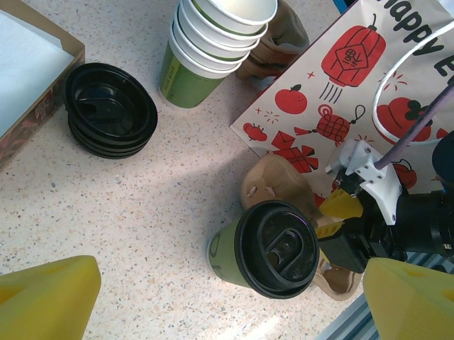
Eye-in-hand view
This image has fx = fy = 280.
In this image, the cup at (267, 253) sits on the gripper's right.
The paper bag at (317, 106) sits 26.6 cm from the gripper's fingertips.
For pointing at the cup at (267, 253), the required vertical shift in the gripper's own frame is down.
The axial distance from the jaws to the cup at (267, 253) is 11.1 cm.
